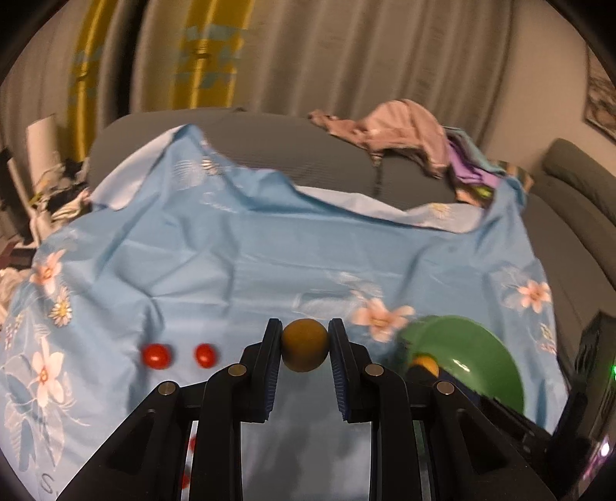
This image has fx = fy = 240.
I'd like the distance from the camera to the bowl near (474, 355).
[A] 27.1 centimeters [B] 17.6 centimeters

A

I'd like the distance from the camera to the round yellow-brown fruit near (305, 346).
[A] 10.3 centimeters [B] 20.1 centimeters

A

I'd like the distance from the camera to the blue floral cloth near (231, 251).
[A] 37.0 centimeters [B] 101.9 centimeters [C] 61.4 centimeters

A

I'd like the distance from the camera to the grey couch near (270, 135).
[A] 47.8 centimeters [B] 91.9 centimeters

A

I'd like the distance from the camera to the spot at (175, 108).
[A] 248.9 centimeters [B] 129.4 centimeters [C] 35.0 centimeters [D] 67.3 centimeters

D

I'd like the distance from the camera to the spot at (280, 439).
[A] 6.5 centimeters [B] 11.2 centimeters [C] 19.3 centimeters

C

